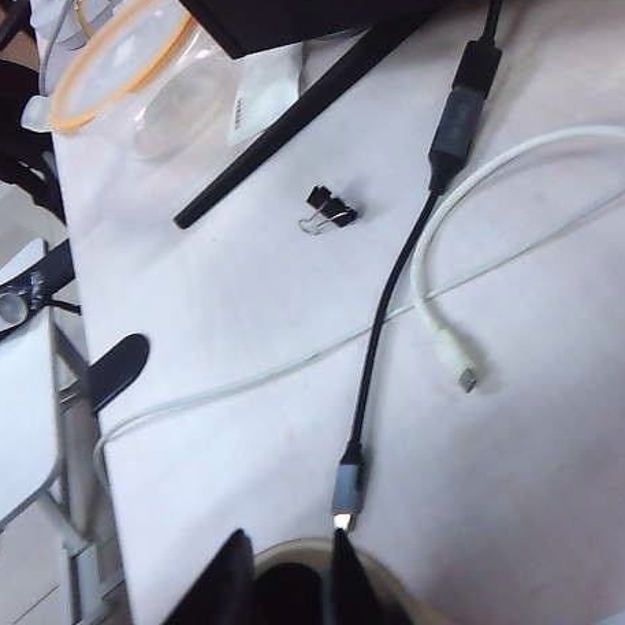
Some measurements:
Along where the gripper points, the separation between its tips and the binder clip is 25.8 cm.
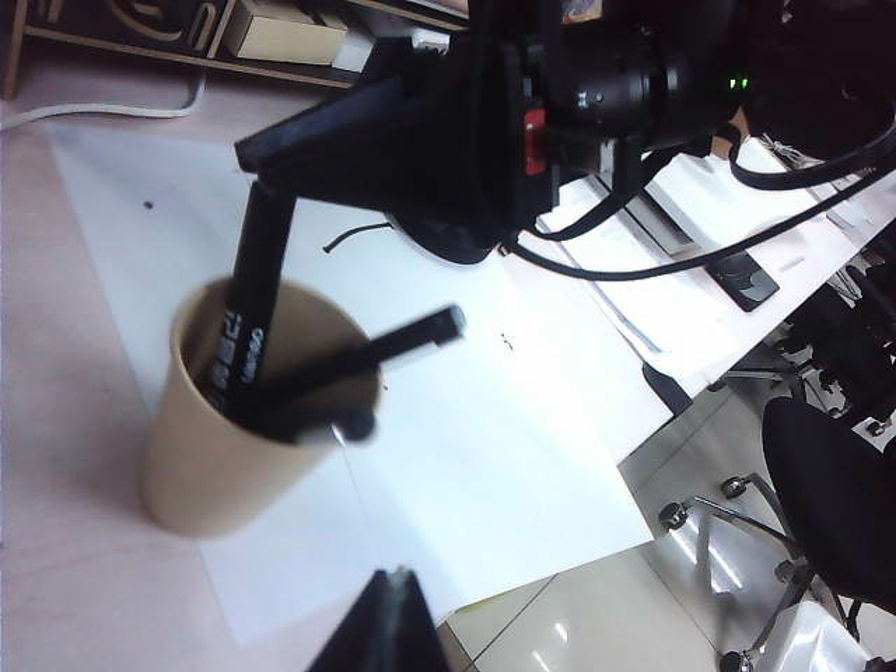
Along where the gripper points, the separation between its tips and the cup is 10.3 cm.
